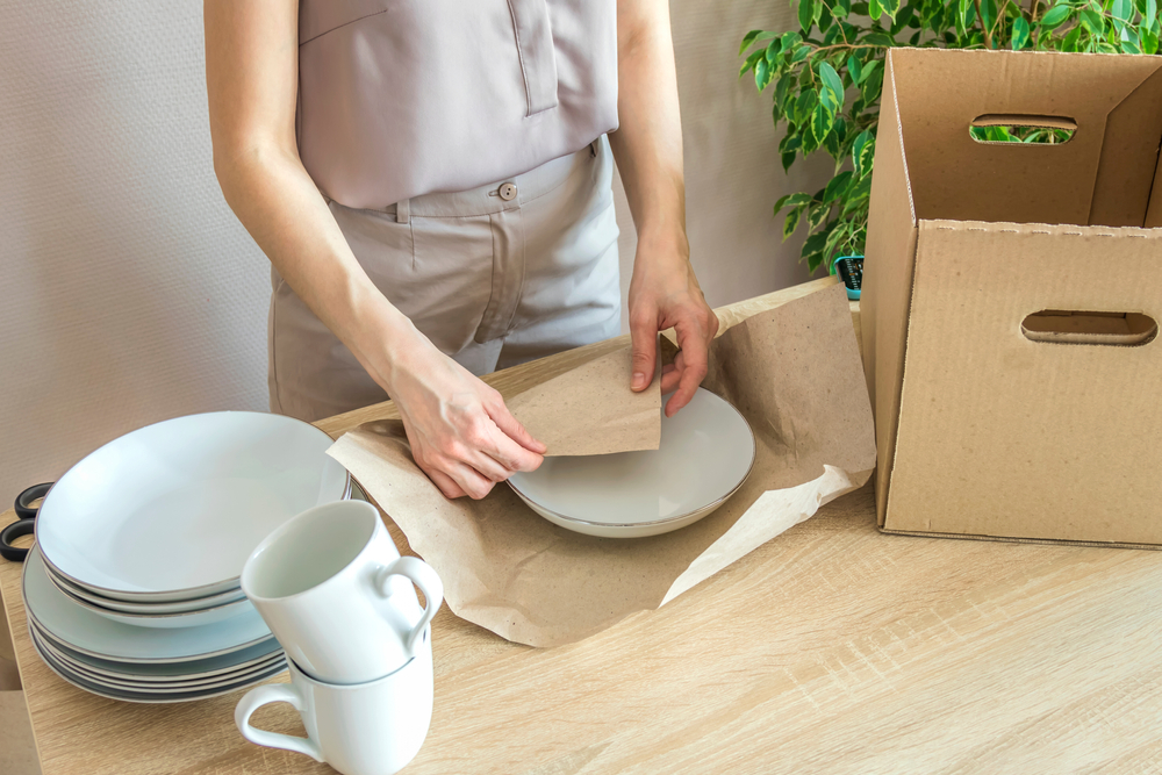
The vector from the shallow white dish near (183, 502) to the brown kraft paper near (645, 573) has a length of 344 mm.
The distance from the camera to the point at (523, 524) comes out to 866 mm.
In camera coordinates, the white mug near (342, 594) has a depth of 627 mm.
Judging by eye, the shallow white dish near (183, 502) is 852 mm from the camera.
